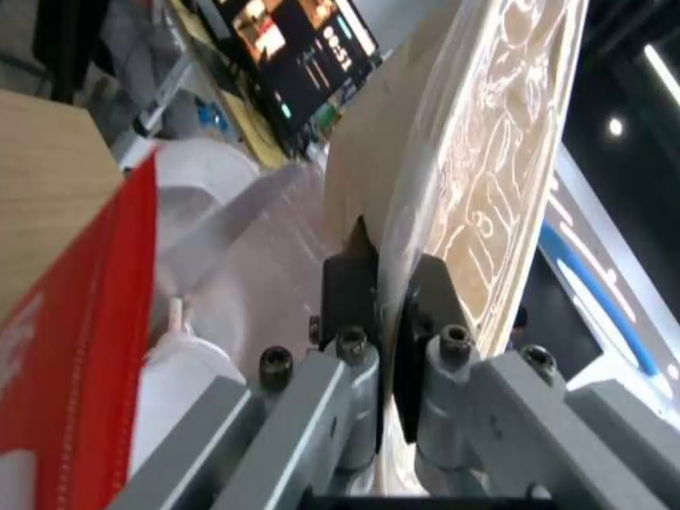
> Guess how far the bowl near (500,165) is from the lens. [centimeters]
approximately 17.7 centimeters
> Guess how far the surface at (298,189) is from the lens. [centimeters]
approximately 31.6 centimeters
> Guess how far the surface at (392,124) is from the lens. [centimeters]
approximately 13.6 centimeters
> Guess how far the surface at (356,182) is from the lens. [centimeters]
approximately 14.9 centimeters
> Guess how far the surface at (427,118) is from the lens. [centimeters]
approximately 11.5 centimeters
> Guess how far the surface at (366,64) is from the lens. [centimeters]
approximately 119.6 centimeters
